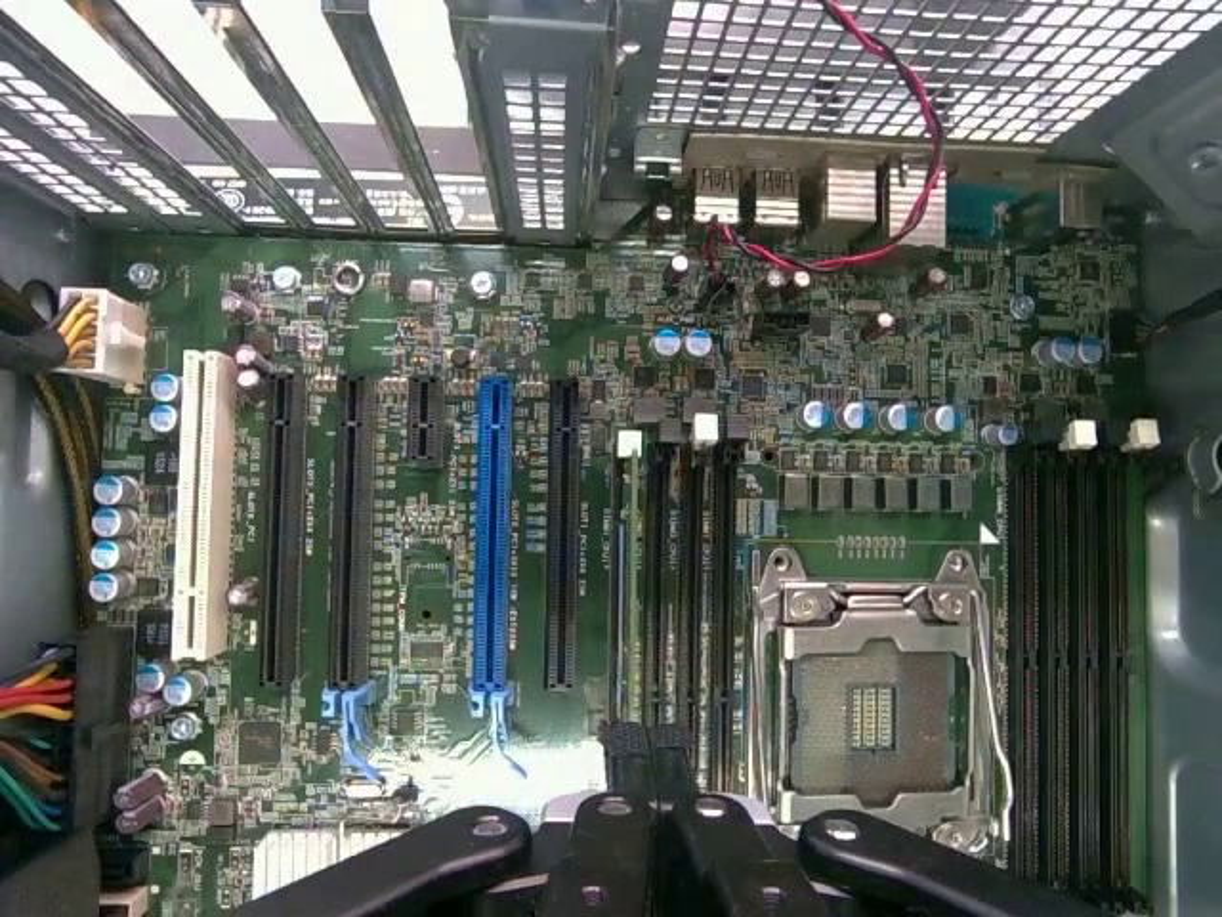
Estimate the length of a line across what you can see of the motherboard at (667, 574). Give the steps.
Physical span ≈ 27.3 cm
Endpoints: (126, 577), (1018, 573)
Span in pixels = √((1018 - 126)² + (577 - 573)²) = 892 px
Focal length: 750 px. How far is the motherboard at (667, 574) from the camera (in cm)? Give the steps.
Distance = focal length × physical span / span in pixels = 750 × 27.3 / 892 = 23.0 cm
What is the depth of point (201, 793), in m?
0.218
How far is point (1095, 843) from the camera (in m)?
0.232
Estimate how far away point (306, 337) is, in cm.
22.6
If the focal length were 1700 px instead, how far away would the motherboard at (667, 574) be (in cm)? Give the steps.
Distance = focal length × physical span / span in pixels = 1700 × 27.3 / 892 = 52.0 cm
